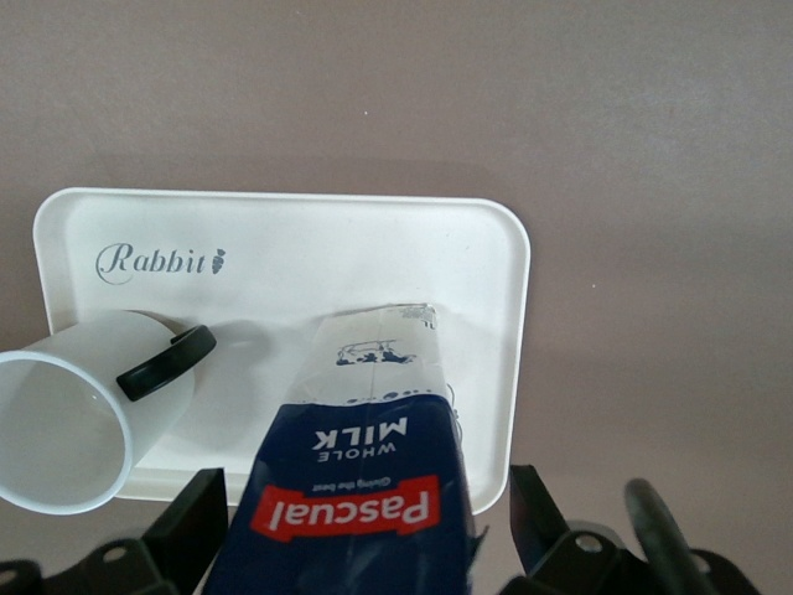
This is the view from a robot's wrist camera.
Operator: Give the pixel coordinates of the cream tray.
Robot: <310, 248>
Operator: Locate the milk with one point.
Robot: <359, 477>
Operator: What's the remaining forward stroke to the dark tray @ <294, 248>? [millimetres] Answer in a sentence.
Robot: I don't see any dark tray in this image.
